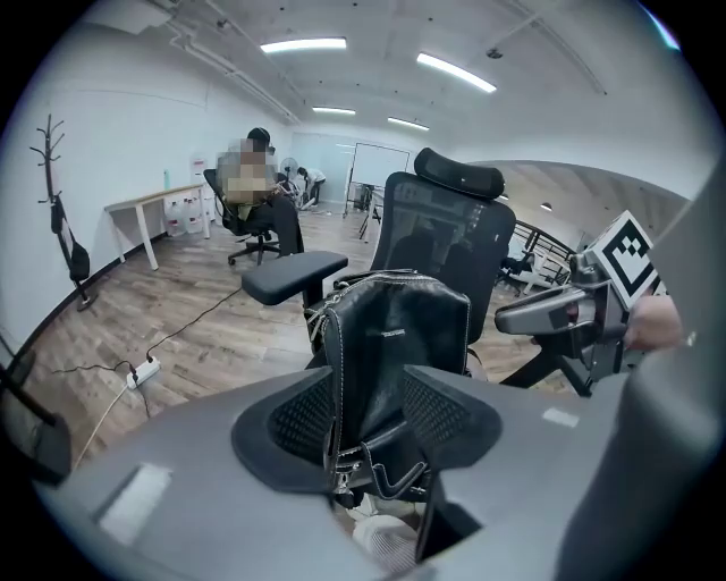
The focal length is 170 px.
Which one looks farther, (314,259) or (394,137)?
(394,137)

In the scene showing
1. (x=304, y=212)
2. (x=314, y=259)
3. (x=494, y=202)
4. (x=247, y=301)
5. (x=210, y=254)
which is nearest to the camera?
(x=314, y=259)

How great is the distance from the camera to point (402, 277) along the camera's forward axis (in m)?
0.22

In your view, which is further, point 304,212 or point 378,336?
point 304,212

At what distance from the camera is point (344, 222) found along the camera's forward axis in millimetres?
3208

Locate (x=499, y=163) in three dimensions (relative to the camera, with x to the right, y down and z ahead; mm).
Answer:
(2846, -2632, 2584)

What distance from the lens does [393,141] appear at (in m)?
3.76

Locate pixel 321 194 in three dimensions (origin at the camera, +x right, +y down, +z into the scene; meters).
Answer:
(-1.147, -2.476, 4.130)

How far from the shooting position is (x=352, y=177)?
3.23 meters

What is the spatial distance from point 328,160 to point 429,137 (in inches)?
109.56

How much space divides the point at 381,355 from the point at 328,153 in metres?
5.27

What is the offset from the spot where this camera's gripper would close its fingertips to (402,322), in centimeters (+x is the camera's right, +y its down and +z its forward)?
(3.9, -1.0, 10.1)

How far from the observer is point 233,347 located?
77.5 centimetres

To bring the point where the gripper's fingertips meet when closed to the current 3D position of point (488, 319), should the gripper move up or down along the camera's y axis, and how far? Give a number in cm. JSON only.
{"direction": "down", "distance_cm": 25.3}

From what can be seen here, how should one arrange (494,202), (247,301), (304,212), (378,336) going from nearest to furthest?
(378,336)
(494,202)
(247,301)
(304,212)

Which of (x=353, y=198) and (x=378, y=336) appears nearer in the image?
(x=378, y=336)

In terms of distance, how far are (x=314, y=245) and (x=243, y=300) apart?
1207mm

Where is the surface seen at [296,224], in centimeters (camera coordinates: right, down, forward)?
(-51.0, -47.8, 118.5)

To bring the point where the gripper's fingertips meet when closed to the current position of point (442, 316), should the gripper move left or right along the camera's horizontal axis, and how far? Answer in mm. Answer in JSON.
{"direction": "right", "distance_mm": 97}

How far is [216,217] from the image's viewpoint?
2.34 m

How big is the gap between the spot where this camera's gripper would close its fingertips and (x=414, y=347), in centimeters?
11.9

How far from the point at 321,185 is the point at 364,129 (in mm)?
1936

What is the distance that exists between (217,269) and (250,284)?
66.87 inches

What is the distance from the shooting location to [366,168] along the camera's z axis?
3142 mm

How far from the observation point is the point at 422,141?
365.4 centimetres

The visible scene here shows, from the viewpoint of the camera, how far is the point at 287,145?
3.77 metres

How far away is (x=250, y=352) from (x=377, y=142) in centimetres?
530.3
